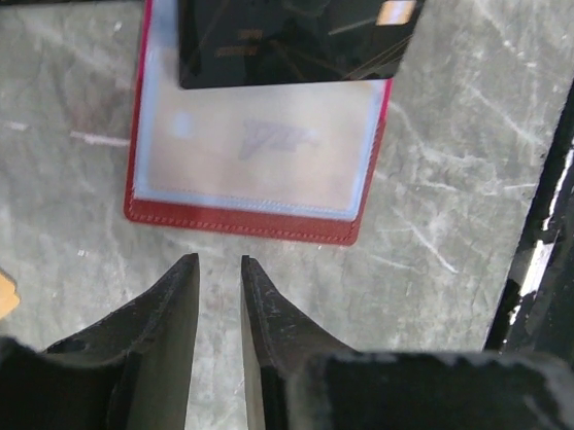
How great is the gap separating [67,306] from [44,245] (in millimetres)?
29

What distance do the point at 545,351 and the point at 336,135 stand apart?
0.181m

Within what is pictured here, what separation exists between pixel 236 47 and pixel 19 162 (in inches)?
3.76

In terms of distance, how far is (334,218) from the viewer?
0.198 m

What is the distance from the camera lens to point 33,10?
15.1 cm

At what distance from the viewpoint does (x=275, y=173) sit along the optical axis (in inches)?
7.18

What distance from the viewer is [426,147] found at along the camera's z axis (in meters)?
0.211

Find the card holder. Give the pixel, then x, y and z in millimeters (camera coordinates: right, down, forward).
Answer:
[245, 221], at (-18, 3, 190)

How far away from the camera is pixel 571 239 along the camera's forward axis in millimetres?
246

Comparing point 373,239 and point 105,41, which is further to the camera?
point 373,239

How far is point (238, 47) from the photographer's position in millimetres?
150

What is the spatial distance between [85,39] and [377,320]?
0.183m

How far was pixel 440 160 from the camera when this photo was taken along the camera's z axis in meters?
0.214

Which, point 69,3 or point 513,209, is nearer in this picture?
point 69,3

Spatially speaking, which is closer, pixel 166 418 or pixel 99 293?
pixel 166 418

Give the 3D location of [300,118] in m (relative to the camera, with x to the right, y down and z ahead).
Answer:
(0.005, -0.039, 0.180)

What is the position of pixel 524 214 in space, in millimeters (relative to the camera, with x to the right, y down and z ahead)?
(118, 0, 236)

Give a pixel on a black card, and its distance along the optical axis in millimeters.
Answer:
(287, 18), 144 millimeters

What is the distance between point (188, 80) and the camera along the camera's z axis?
6.15 inches
